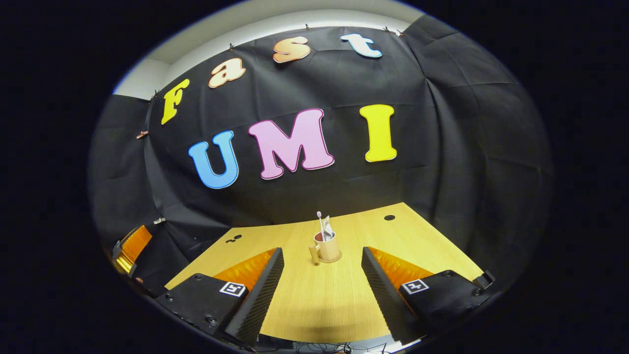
- Is it the surface at (327, 276) or the surface at (319, 187) that's closer to the camera?
- the surface at (327, 276)
- distance camera the surface at (310, 89)
A rough figure will do.
- 62 centimeters
- Find the depth of the surface at (299, 64). A rough figure will do.
- 57 centimeters
- The surface at (333, 256) closer than 90 centimeters to the lens?
- yes
- What's the spatial distance between the surface at (327, 276) and the surface at (333, 256)? A rough figure will do.
- 9 centimeters
- Tell me the distance from the viewpoint to the surface at (334, 279). A rough figure will do.
- 40 centimeters
- what is distance of the surface at (279, 233) to the camera
A rough figure will do.
- 78 centimeters
